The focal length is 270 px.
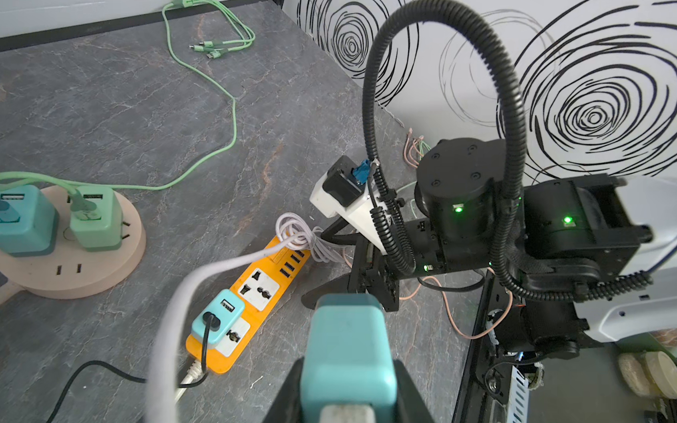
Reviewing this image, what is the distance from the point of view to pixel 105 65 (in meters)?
0.377

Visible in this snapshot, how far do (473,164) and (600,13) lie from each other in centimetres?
45.4

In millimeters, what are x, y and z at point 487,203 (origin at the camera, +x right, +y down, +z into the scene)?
(105, -5, 184)

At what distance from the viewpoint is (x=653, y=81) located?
0.408 metres

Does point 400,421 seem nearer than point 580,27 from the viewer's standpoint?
Yes

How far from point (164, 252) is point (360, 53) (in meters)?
0.570

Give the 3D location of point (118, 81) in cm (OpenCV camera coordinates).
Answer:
(-29.3, -16.3, 37.5)

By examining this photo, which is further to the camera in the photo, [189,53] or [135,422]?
[189,53]

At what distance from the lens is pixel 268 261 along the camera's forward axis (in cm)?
31.9

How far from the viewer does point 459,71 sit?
54.7cm

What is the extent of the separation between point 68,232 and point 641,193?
0.470m

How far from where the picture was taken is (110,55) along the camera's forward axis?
0.387 meters

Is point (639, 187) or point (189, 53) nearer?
point (639, 187)

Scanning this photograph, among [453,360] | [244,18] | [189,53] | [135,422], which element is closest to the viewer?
[135,422]

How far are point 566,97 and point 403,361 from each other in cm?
52.0

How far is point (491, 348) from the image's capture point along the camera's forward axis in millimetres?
425

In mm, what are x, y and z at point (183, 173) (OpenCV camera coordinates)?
(-193, -45, 346)

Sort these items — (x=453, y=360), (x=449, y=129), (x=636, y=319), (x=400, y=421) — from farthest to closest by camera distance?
(x=449, y=129) > (x=453, y=360) > (x=636, y=319) > (x=400, y=421)

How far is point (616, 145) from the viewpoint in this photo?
0.473 meters

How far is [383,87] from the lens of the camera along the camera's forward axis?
0.652 m

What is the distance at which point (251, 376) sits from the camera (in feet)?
0.941

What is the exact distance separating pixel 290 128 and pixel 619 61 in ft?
1.786

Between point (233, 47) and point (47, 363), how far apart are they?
1.545ft
